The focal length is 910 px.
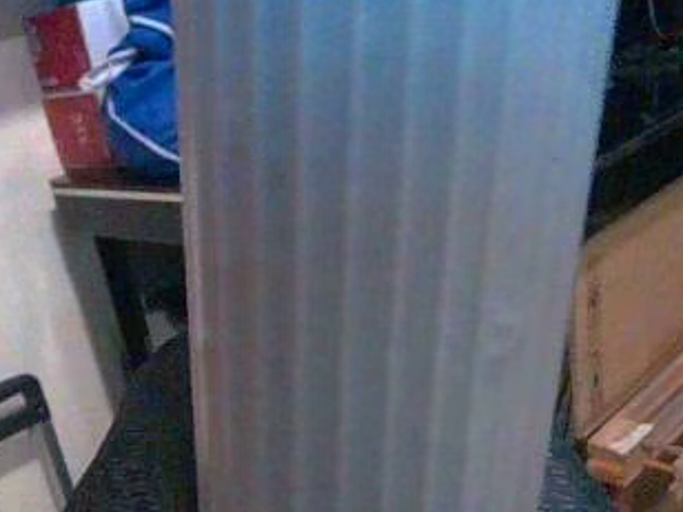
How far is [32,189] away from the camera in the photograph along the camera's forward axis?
47.90 inches

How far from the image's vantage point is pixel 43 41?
1176 millimetres

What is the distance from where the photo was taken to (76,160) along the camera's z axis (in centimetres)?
120.7

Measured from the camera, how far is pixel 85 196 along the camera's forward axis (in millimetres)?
1119

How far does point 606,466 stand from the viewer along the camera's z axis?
79.1 centimetres

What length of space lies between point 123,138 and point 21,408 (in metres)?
0.415

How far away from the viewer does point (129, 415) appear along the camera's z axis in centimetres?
7.3

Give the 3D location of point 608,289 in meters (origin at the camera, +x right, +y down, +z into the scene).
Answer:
(0.256, 0.033, 0.907)

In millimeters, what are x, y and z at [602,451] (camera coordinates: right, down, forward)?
(223, 169, 798)

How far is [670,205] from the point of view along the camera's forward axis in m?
0.988

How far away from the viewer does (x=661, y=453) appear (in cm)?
78.9

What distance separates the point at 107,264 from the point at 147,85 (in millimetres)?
280

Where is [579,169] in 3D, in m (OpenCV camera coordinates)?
(0.017, -0.006, 0.067)

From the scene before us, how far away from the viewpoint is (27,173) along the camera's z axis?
1210 millimetres
